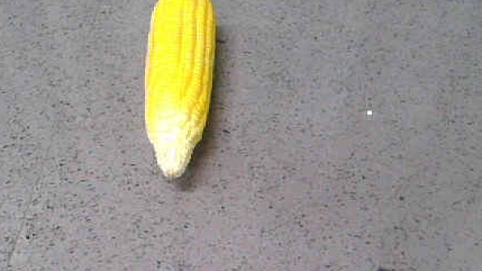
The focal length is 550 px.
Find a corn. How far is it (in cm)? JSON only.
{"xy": [182, 35], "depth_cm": 39.5}
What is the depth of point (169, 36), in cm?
39.5
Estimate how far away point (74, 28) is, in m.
0.482
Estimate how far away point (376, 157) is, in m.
0.374
